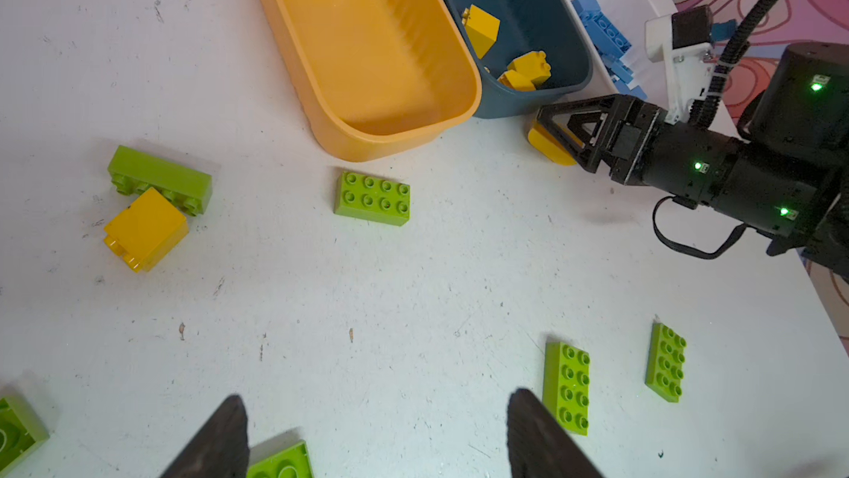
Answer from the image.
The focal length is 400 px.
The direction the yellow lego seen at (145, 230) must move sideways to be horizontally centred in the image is right.
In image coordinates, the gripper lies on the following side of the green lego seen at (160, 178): right.
